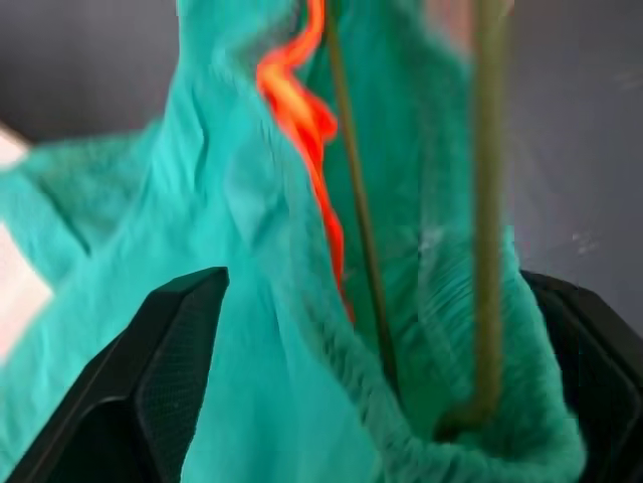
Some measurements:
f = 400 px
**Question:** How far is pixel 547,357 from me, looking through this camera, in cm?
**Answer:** 7 cm, roughly.

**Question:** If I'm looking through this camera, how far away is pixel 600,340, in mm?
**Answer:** 66 mm from the camera.

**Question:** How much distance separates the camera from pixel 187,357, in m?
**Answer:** 0.08 m from the camera.

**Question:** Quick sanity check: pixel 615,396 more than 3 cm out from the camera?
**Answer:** Yes

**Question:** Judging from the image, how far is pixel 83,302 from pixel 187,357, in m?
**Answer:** It's about 0.11 m.

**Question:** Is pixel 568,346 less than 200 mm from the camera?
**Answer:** Yes

